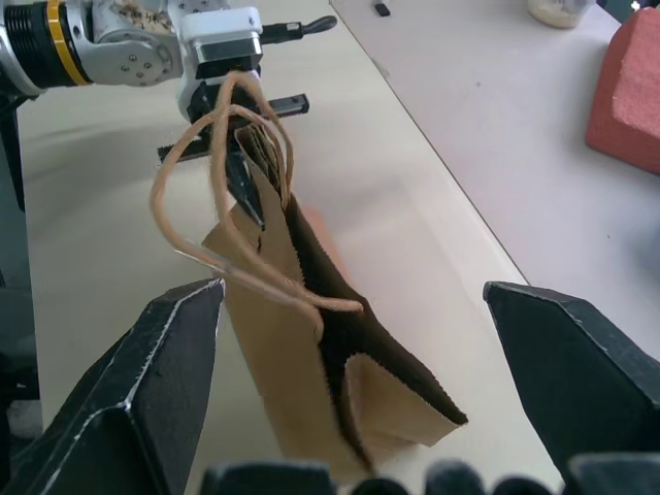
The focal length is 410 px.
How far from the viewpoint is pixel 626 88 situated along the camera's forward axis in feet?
1.395

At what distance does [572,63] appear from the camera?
1.613 feet

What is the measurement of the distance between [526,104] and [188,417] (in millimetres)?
485

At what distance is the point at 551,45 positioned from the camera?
1.651 ft

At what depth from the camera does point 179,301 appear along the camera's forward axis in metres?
0.078

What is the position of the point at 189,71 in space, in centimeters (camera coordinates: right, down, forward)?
(-8.9, -11.3, 26.2)

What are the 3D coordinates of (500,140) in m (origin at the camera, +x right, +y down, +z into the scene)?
(0.180, -0.109, 0.419)

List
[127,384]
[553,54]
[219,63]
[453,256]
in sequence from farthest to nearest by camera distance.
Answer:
1. [553,54]
2. [453,256]
3. [219,63]
4. [127,384]

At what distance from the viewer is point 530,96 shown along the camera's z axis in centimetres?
45.3

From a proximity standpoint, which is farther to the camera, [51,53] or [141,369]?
[51,53]

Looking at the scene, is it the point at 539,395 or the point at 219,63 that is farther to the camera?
the point at 219,63

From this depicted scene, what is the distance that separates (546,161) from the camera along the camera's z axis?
0.410 metres

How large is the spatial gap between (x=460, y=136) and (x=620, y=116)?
0.499 feet

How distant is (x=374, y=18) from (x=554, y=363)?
20.65 inches

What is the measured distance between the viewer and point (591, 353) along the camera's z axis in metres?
0.067

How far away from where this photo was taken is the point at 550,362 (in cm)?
7.7

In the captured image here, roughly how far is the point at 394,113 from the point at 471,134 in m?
0.083

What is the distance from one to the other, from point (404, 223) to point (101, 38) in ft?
0.887

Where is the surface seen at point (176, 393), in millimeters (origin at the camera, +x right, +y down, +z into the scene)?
(-26, 26, 70)

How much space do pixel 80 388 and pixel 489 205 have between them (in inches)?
14.76

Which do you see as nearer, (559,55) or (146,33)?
(146,33)

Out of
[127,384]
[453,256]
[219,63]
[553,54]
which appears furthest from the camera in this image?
[553,54]

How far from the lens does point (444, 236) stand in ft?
1.181
